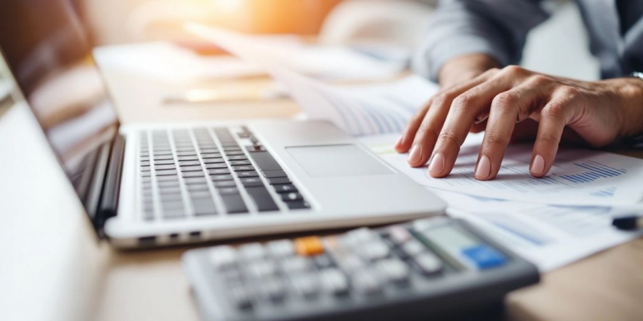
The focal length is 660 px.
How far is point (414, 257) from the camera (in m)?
0.358
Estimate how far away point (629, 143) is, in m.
0.602
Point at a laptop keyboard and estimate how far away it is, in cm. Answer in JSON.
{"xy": [211, 175], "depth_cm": 47.0}
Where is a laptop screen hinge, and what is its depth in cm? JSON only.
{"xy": [111, 185], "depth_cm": 45.3}
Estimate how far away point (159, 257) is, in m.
0.402
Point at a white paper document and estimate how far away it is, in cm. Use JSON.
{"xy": [332, 98], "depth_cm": 70.3}
